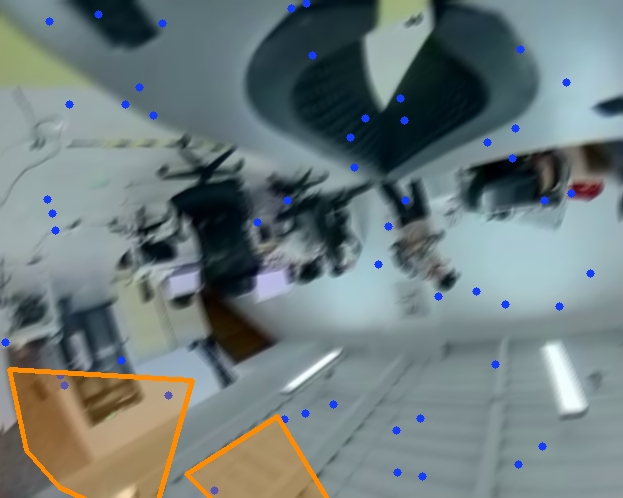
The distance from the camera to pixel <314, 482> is 5 feet.
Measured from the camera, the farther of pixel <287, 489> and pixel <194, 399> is pixel <194, 399>.
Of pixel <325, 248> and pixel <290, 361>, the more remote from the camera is pixel <290, 361>.
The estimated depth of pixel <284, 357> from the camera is 15 feet.
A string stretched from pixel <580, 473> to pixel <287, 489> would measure 8 feet.
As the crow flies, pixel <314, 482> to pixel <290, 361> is 9 feet.
